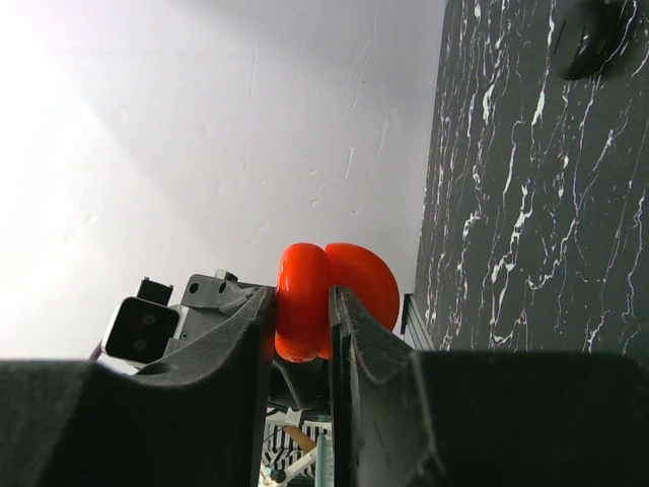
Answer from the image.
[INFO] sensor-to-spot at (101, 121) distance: 74.2 centimeters
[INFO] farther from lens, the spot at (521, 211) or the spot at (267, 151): the spot at (267, 151)
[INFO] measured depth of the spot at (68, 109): 73.6 centimeters
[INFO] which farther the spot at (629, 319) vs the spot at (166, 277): the spot at (166, 277)
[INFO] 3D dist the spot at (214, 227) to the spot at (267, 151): 18.6 centimeters
